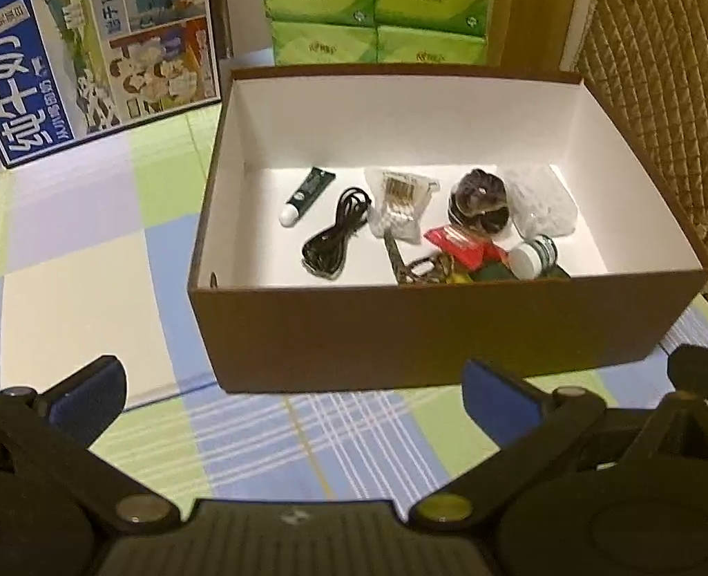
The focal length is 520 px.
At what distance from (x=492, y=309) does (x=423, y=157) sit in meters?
0.26

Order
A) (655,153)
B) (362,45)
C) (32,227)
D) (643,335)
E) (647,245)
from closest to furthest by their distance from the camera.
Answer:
(643,335)
(647,245)
(32,227)
(362,45)
(655,153)

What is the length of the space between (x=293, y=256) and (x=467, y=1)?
347 mm

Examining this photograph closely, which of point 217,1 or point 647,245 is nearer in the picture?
point 647,245

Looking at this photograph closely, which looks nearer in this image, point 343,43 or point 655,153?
point 343,43

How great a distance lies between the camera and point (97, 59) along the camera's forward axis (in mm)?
456

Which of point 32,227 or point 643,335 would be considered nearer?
point 643,335

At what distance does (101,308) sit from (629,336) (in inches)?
16.43

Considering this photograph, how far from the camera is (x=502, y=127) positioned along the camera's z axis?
1.576 ft

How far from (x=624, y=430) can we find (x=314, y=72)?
40.6cm

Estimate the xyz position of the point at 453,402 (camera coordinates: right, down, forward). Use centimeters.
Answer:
(7.3, 8.3, 36.2)

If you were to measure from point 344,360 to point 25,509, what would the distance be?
27.5 cm

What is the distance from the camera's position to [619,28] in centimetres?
76.1

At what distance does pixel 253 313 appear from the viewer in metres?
0.28

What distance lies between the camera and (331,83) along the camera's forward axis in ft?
1.41

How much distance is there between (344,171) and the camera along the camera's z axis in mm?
506

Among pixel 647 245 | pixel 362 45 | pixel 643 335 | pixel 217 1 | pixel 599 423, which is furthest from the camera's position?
pixel 217 1

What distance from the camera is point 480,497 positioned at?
0.221ft

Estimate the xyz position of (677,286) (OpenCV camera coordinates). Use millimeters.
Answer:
(218, 5, 296)

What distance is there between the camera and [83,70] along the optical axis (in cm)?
45.5

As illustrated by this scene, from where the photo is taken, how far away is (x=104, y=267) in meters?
0.42

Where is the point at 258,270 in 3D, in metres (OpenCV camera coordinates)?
(-0.079, -0.014, 0.424)

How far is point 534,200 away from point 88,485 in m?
0.46
